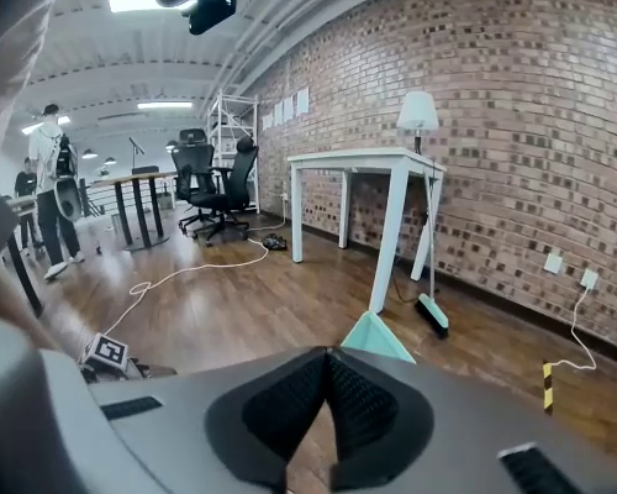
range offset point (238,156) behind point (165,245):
0.27 metres
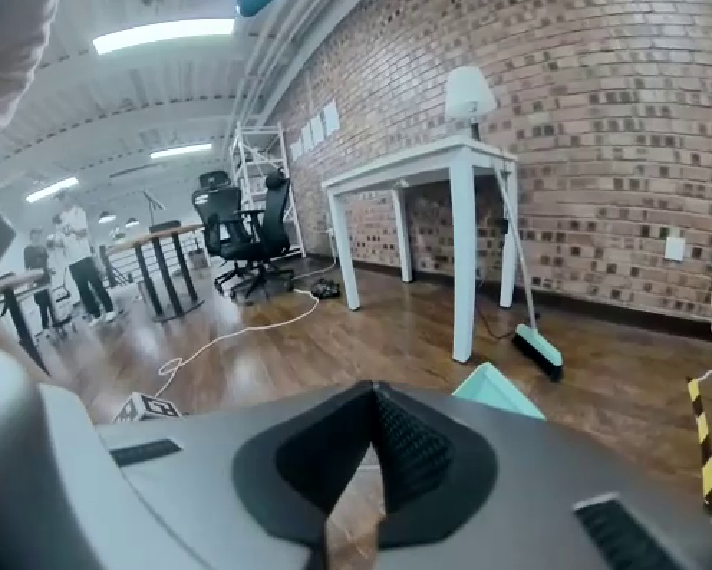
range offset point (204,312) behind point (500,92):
0.98 metres
